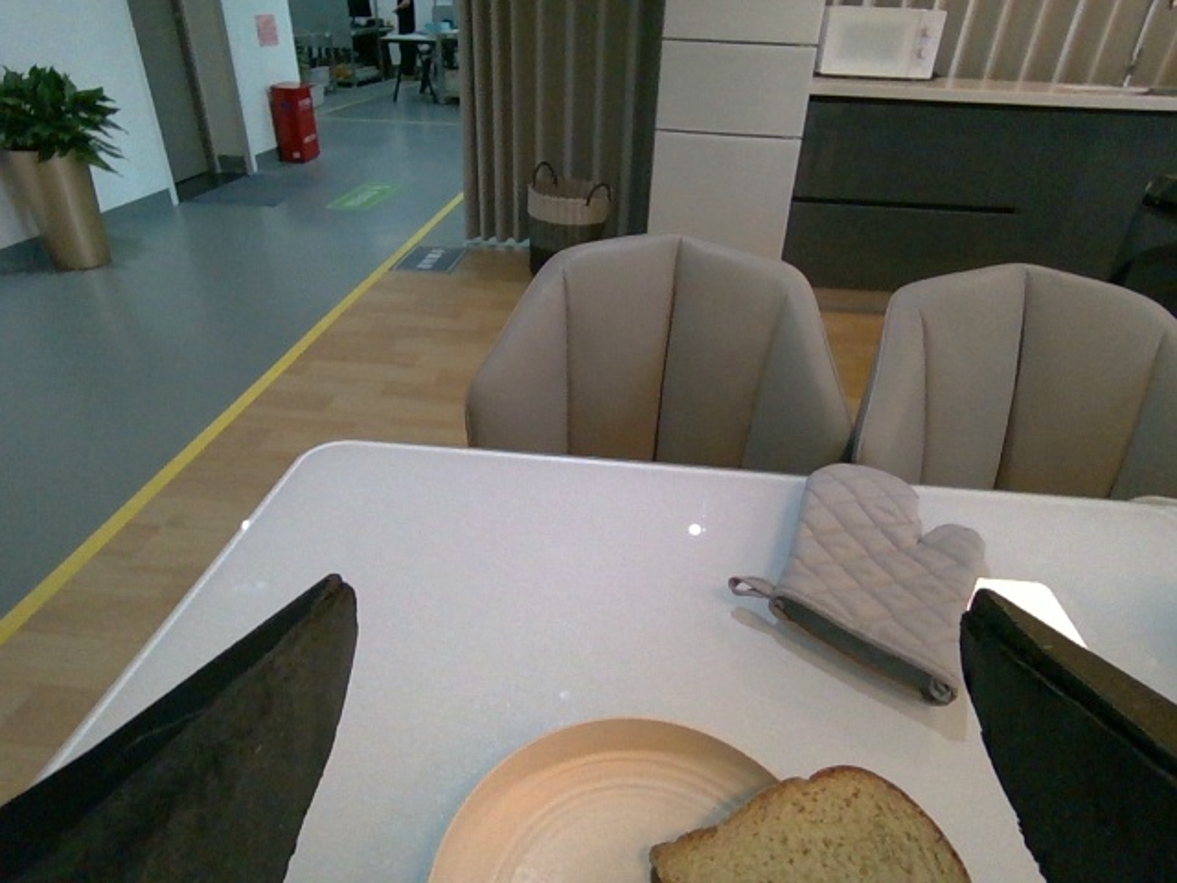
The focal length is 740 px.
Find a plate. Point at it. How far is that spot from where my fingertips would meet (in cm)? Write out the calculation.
Where the fingertips would meet: at (652, 606), depth ≈ 10.2 cm
Plate: at (572, 810), depth ≈ 44.0 cm
Forward = object depth - fingertip depth = 44.0 - 10.2 = 33.8 cm
Right of the fingertips ≈ -1.8 cm
Down from the fingertips ≈ 19.4 cm
Distance = √(forward² + right² + down²) = √(33.8² + (-1.8)² + 19.4²) = 39.0 cm
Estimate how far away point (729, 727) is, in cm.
50.3
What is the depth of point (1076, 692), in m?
0.079
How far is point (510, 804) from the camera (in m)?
0.428
